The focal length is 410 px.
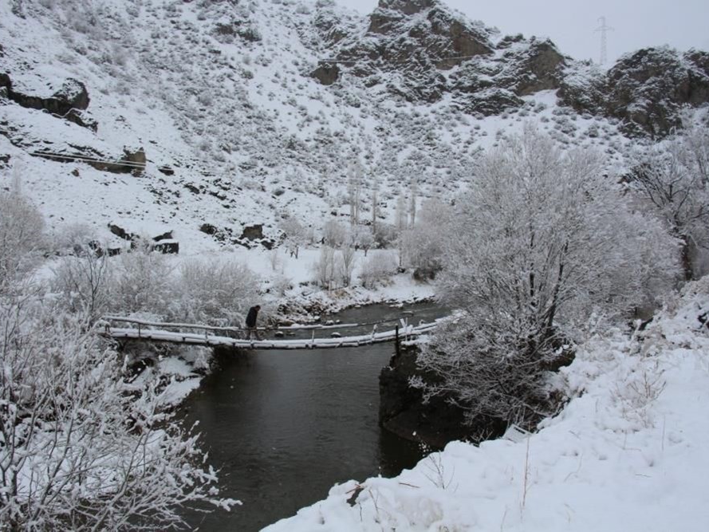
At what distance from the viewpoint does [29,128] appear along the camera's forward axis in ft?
117

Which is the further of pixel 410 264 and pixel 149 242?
pixel 410 264

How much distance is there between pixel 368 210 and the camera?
5319 cm

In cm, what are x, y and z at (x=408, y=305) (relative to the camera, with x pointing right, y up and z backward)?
(435, -317, -3316)

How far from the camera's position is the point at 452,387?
1216 cm

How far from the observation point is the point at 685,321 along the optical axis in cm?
831

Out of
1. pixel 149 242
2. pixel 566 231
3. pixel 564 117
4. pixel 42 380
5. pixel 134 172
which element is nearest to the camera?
pixel 42 380

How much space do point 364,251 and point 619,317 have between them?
30787 millimetres

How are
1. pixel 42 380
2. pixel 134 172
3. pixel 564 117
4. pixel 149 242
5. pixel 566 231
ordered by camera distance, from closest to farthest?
pixel 42 380
pixel 566 231
pixel 149 242
pixel 134 172
pixel 564 117

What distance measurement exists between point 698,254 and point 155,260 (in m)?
29.3

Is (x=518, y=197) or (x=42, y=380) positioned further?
(x=518, y=197)

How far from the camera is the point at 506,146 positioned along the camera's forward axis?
44.2 feet

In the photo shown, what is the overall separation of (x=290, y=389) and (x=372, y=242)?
3025cm

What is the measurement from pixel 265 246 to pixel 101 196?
1485cm

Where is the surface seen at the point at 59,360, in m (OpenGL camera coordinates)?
(-5.59, -1.80, -7.44)

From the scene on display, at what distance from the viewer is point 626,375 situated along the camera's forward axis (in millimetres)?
5891

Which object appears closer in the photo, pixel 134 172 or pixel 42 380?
pixel 42 380

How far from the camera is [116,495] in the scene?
504 cm

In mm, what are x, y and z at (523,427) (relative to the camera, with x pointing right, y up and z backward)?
(3895, -3727, -9562)

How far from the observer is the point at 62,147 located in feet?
119

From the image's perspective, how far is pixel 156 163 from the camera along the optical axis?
141 ft

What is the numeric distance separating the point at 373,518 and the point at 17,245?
21.2 metres

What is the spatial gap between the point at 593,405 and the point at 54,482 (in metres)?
7.20
